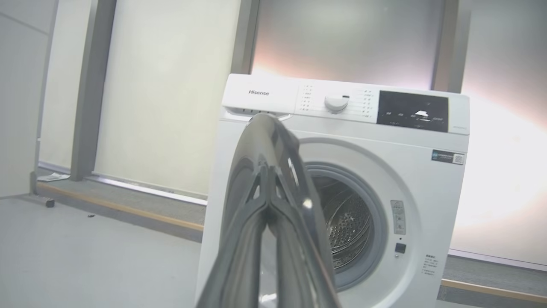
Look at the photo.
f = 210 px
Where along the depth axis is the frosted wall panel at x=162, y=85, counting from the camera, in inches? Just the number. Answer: 56.5
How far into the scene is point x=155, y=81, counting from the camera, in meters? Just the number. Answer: 1.443
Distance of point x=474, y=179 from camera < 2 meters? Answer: yep
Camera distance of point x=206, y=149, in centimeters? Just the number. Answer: 137.8
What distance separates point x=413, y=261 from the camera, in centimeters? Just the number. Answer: 45.5
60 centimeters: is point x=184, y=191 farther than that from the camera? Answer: yep
